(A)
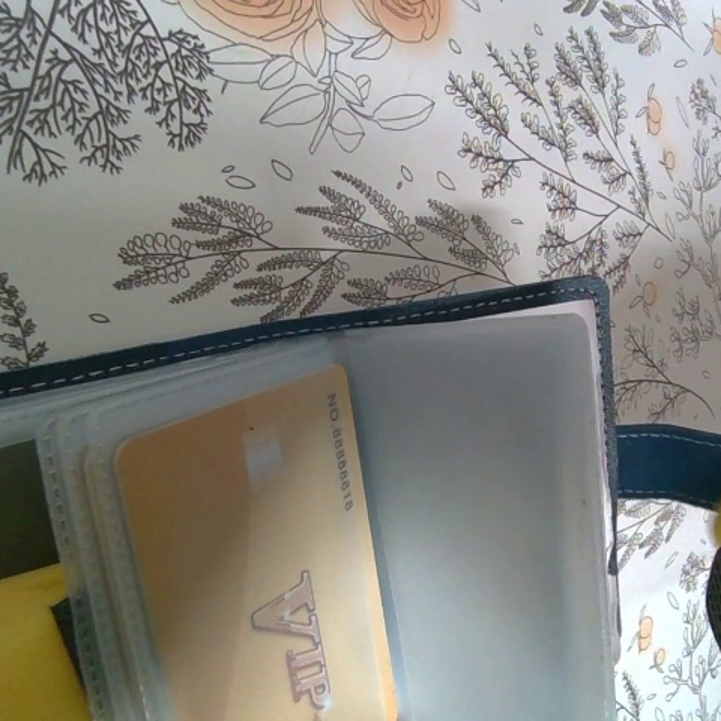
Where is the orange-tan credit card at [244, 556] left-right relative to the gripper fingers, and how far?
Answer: left: 30 mm
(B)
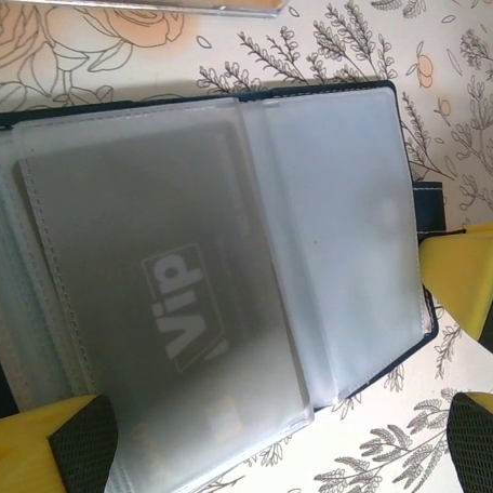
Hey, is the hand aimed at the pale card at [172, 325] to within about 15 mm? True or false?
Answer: false
